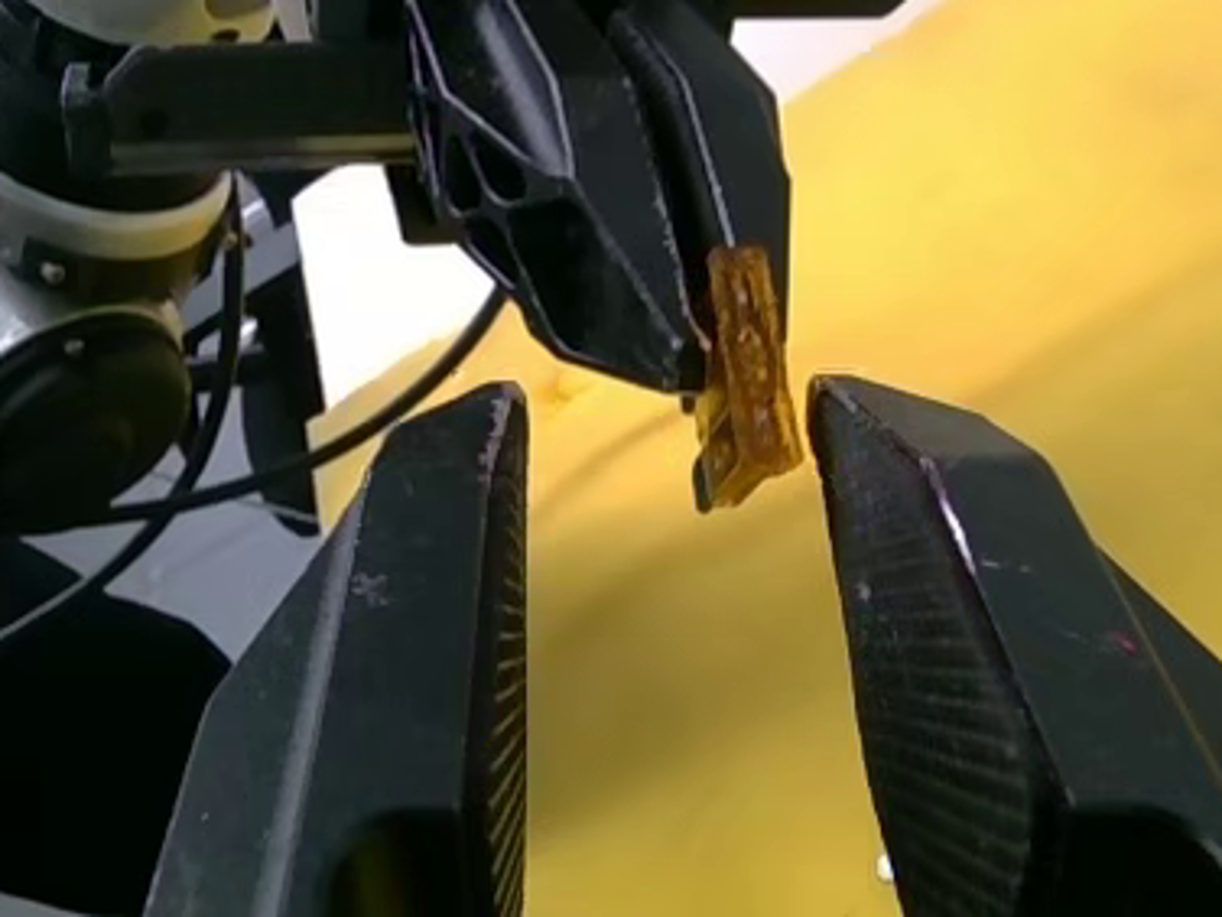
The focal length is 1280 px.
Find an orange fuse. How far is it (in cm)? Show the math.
Pixel: (745, 372)
Edge pixels: (749, 245), (749, 495)
Size in pixels = 495 - 245 = 250 px
Actual size ≈ 2.1 cm
Distance from the camera = focal length × actual size / size in pixels = 1280 × 2.1 / 250 = 10.8 cm
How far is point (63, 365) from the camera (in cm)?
28.7
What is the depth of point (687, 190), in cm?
11.9
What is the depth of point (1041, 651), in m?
0.064
